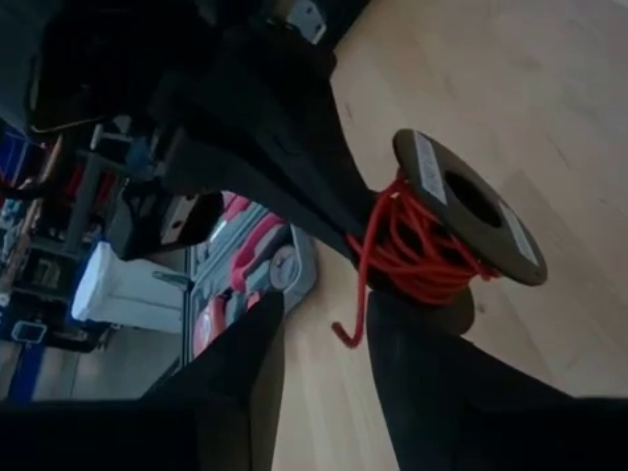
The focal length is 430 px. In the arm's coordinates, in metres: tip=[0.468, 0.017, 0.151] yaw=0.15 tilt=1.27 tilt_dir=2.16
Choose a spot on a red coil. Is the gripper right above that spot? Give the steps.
Red coil: at (427, 277)
Spot straight below the gripper: (604, 415)
Offset right in the picture ≈ 0.005 m (measured parallel to the ground, though from here the point appears left of the landing spot)
Offset up in the picture ≈ 0.022 m
Picture right, in the arm's axes = (cos(yaw), sin(yaw)) = (cos(0.15), sin(0.15)) = (0.989, 0.149)
Picture up, in the arm's axes = (-sin(yaw), cos(yaw)) = (-0.149, 0.989)
Move = offset right × picture right + offset up × picture up = 0.005 × (0.989, 0.149) + 0.022 × (-0.149, 0.989) = (0.002, 0.023) m
Goal = tip + move = (0.468, 0.017) + (0.002, 0.023) = (0.470, 0.040) m
Distance to move = √(0.002² + 0.023²) = 0.023 m
Lined up (within 0.02 m)? 0.023 ≥ 0.02, so no
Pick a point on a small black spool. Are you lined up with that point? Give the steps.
Small black spool: at (453, 191)
Spot straight below the gripper: (604, 415)
Offset right in the picture ≈ 0.022 m (measured parallel to the ground, though from here the point appears left of the landing spot)
Offset up in the picture ≈ 0.049 m
Picture right, in the arm's axes = (cos(yaw), sin(yaw)) = (cos(0.15), sin(0.15)) = (0.989, 0.149)
Picture up, in the arm's axes = (-sin(yaw), cos(yaw)) = (-0.149, 0.989)
Move = offset right × picture right + offset up × picture up = 0.022 × (0.989, 0.149) + 0.049 × (-0.149, 0.989) = (0.014, 0.052) m
Goal = tip + move = (0.468, 0.017) + (0.014, 0.052) = (0.482, 0.069) m
Distance to move = √(0.014² + 0.052²) = 0.054 m
Lined up (within 0.02 m)? 0.054 ≥ 0.02, so no
